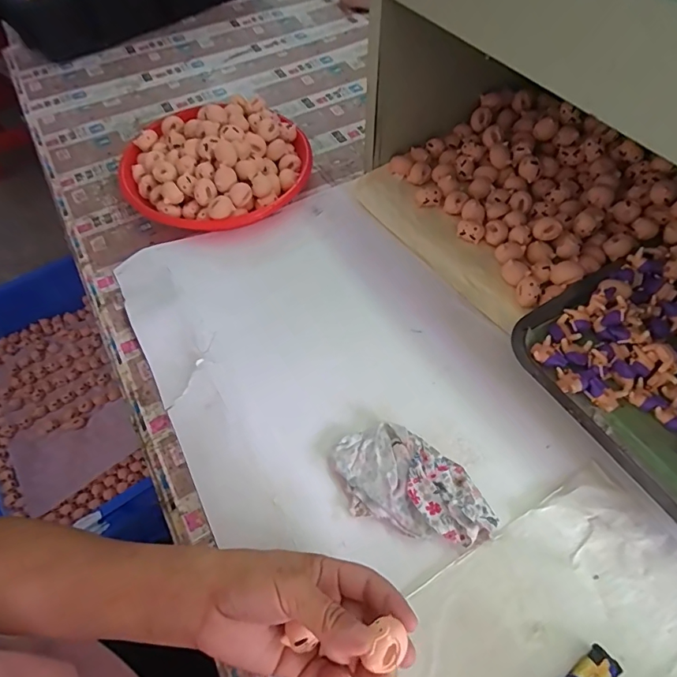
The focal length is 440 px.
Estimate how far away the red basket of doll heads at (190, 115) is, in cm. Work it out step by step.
Endpoints: (123, 153), (302, 191)
Real size: about 23.2 cm
Size in pixels = sqrt((302 - 123)^2 + (191 - 153)^2) = 183 px
Depth = focal length * real size / size in pixels = 440 * 23.2 / 183 = 55.8 cm
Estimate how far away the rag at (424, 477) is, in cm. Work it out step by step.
Endpoints: (329, 458), (498, 519)
Real size: about 15.0 cm
Size in pixels = sqrt((498 - 329)^2 + (519 - 458)^2) = 180 px
Depth = focal length * real size / size in pixels = 440 * 15.0 / 180 = 36.7 cm
